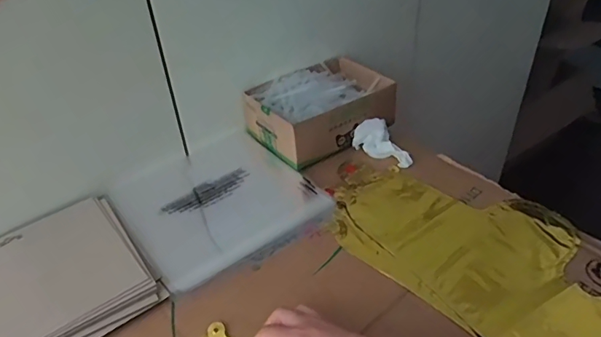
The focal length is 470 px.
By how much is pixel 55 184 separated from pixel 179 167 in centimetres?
18.1

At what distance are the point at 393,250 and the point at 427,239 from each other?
4.1 centimetres

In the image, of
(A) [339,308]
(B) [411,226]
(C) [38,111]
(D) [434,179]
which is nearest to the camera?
(A) [339,308]

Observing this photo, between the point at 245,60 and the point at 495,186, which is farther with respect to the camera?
the point at 245,60

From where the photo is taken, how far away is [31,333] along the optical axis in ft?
1.686

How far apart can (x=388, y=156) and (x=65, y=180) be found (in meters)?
0.479

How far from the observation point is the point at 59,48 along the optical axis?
0.665 metres

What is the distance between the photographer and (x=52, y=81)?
68.5 cm

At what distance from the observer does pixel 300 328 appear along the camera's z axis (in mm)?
385

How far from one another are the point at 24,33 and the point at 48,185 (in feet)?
0.717

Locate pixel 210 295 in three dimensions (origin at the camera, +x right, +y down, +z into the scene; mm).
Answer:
(-92, 129, 485)

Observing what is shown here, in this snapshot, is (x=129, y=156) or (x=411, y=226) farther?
(x=129, y=156)

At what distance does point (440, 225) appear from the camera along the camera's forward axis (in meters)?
0.532

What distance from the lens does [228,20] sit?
36.41 inches

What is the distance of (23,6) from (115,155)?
0.238m

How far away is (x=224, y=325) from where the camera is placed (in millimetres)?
454

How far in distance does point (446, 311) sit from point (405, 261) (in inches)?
2.68

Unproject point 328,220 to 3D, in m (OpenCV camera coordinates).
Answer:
(0.034, 0.062, 0.559)

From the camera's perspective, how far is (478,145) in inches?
55.65

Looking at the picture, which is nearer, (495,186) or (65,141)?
(495,186)

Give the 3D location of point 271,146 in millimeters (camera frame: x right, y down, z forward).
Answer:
(-40, -31, 657)

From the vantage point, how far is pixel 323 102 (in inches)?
24.95

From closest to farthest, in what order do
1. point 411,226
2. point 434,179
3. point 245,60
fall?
point 411,226, point 434,179, point 245,60
